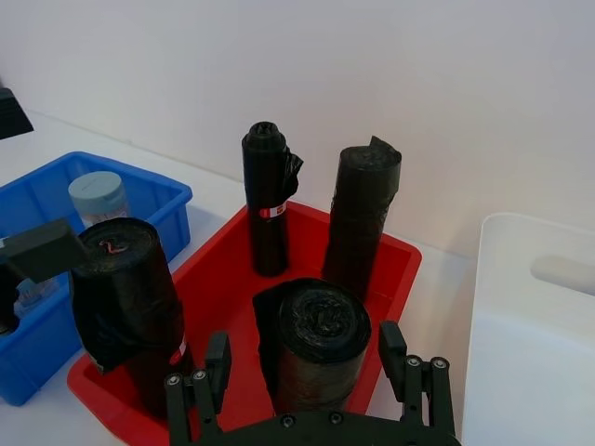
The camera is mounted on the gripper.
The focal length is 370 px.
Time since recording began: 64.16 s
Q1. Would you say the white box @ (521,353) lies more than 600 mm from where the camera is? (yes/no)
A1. no

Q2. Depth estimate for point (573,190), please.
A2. roughly 340 mm

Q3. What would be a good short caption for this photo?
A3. Gripper above black rolls in a red bin

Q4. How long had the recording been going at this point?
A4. 64.16 s

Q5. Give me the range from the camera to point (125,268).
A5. roughly 180 mm

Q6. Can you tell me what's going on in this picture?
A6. A gripper is positioned over a red bin holding several black plastic rolls, with a blue bin to the left and a white plastic object to the right.

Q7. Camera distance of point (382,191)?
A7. roughly 274 mm

